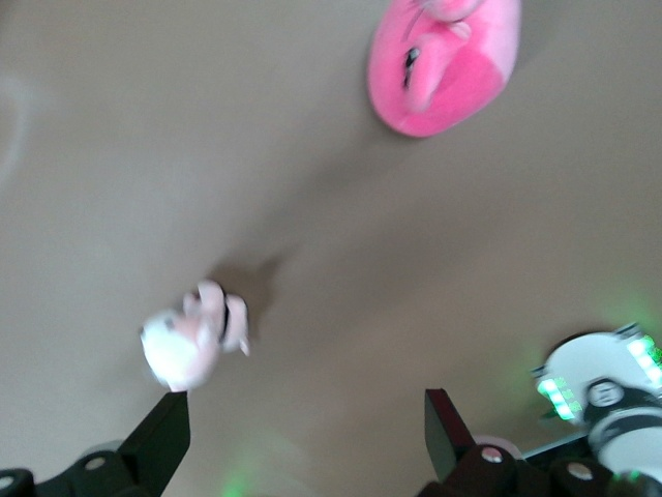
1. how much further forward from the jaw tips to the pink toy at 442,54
8.4 in.
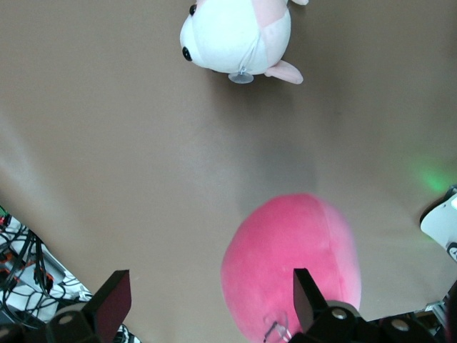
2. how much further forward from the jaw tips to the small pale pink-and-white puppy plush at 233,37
4.3 in.
